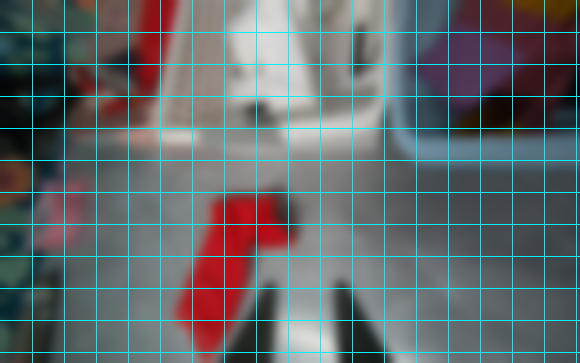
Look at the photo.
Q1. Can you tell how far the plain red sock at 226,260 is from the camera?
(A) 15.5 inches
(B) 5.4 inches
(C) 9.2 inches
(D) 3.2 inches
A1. (C)

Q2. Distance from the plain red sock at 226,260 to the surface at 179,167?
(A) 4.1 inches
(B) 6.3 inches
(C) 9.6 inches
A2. (B)

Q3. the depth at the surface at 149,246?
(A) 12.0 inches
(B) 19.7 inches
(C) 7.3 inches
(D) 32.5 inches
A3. (A)

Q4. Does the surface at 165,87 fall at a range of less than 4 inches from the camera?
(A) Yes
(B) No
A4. (B)

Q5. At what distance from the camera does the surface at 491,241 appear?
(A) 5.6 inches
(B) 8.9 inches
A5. (A)

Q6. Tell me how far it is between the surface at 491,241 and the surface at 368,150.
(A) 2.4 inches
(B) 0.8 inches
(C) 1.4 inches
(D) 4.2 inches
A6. (D)

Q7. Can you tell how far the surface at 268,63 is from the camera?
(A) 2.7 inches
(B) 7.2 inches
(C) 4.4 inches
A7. (B)

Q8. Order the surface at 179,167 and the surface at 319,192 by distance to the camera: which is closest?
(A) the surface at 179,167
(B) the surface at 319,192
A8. (B)

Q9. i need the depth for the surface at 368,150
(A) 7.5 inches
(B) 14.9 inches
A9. (A)

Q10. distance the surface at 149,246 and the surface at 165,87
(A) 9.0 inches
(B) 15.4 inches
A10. (A)

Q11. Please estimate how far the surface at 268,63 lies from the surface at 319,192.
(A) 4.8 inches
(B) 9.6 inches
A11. (A)

